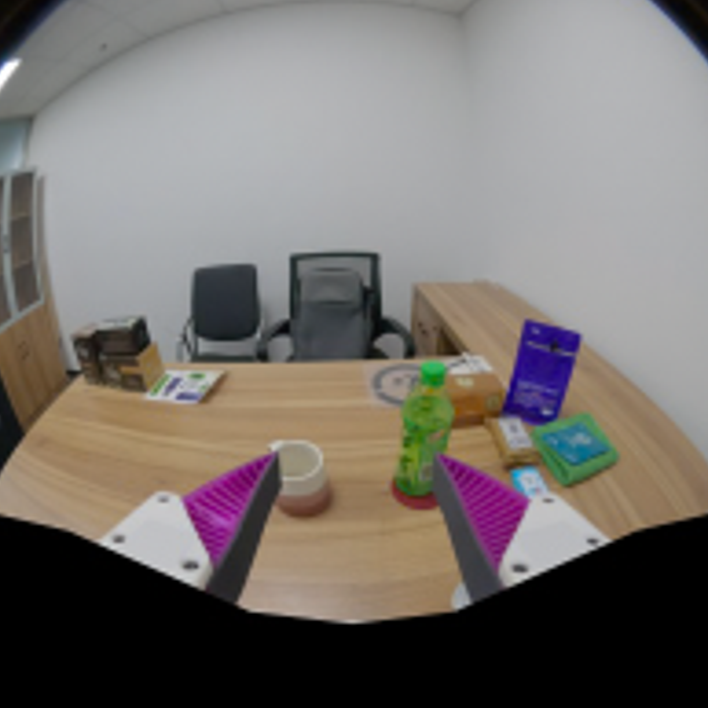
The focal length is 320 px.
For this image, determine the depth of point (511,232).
130.2 cm.
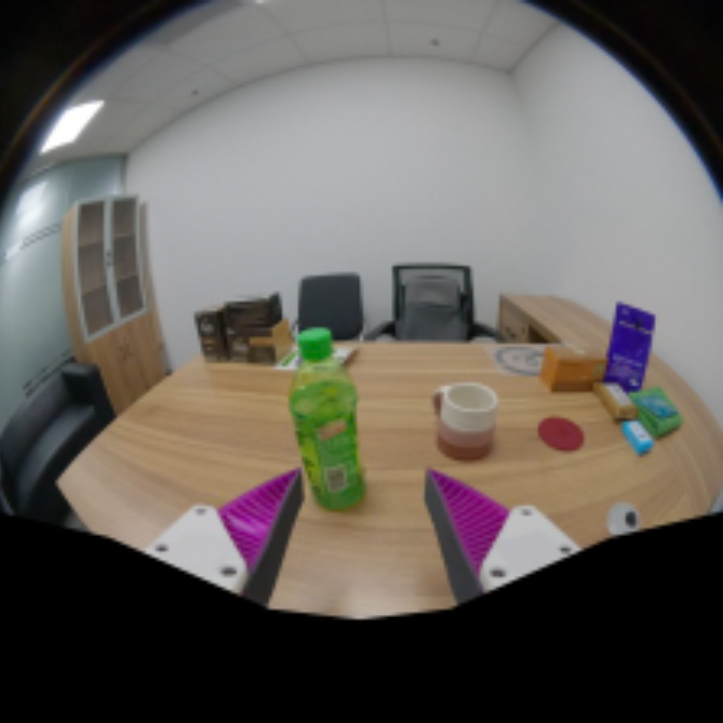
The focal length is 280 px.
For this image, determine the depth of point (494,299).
163.7 cm.
